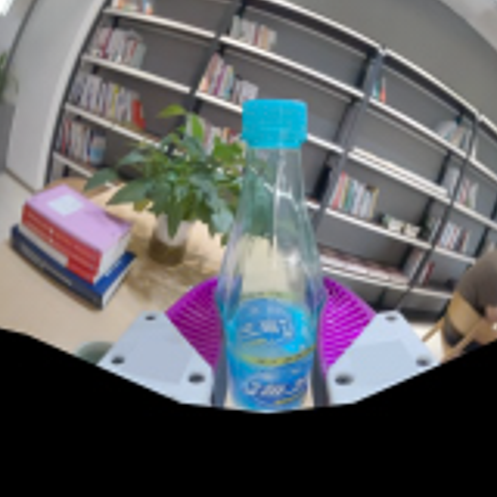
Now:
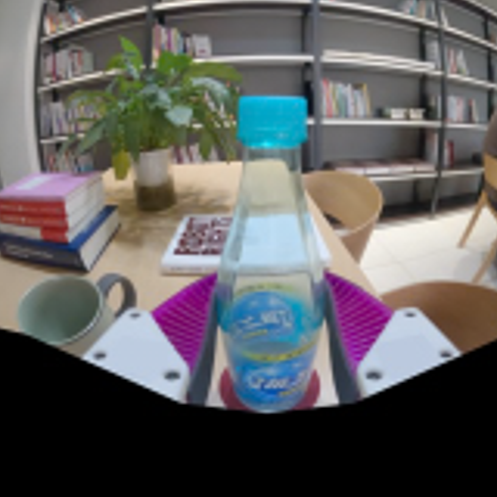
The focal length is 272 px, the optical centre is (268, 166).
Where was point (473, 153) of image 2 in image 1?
[449, 278]
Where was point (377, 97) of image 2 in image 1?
[383, 203]
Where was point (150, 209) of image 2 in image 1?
[159, 261]
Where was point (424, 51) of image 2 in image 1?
[442, 174]
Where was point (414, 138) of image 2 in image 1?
[400, 251]
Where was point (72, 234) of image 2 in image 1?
[97, 277]
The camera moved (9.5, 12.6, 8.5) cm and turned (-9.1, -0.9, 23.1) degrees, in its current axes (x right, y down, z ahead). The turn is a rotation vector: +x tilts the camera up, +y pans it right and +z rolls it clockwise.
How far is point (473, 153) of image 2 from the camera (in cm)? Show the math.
Match in image 1: (449, 278)
Lens distortion: too large to triangulate
Estimated depth: about 231.8 cm
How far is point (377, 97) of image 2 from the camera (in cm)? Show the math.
Match in image 1: (383, 203)
Lens distortion: too large to triangulate
Estimated depth: about 202.7 cm
